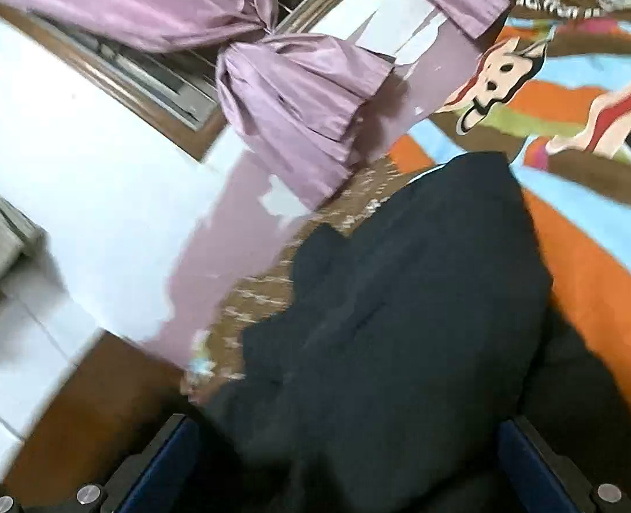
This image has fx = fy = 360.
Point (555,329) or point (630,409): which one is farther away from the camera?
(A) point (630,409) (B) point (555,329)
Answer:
(B)
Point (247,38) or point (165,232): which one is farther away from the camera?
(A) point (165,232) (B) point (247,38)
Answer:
(A)
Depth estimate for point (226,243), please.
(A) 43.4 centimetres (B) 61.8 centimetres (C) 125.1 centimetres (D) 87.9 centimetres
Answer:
(C)
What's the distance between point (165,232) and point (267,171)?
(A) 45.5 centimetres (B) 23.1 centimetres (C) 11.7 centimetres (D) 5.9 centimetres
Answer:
(A)
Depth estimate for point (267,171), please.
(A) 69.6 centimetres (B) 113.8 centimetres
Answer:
(B)
